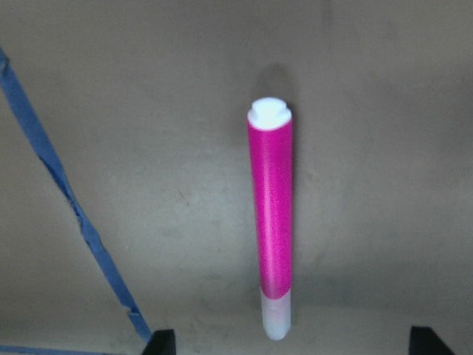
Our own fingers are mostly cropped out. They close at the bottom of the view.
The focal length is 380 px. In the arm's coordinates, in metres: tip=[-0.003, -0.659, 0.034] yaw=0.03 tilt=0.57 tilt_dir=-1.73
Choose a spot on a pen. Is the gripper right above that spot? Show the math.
Pen: at (273, 232)
Where the gripper would land: (294, 277)
Error right in the image ≈ -0.010 m
Error up in the image ≈ 0.035 m
Image right, in the arm's axes = (cos(yaw), sin(yaw)) = (cos(0.03), sin(0.03)) = (1.000, 0.030)
Image up, in the arm's axes = (-sin(yaw), cos(yaw)) = (-0.030, 1.000)
Move = error right × image right + error up × image up = -0.010 × (1.000, 0.030) + 0.035 × (-0.030, 1.000) = (-0.011, 0.035) m
Goal = tip + move = (-0.003, -0.659) + (-0.011, 0.035) = (-0.014, -0.624) m
Distance to move = √((-0.011)² + 0.035²) = 0.037 m
Lined up (within 0.02 m)? 0.037 ≥ 0.02, so no
